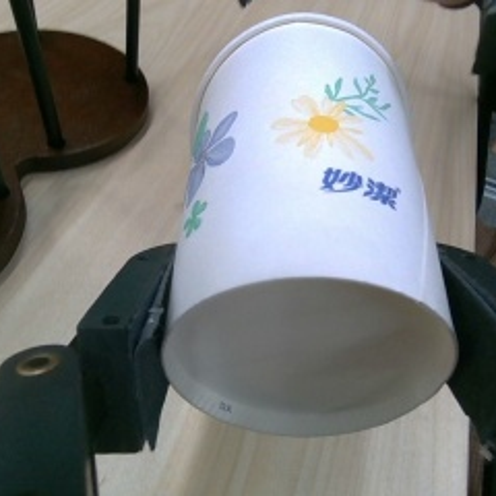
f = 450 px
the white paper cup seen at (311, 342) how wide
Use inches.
About 1.7 inches.

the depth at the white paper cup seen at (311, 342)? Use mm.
Around 70 millimeters.

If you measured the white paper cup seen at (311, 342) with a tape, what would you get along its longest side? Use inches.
Roughly 3.5 inches at its longest.

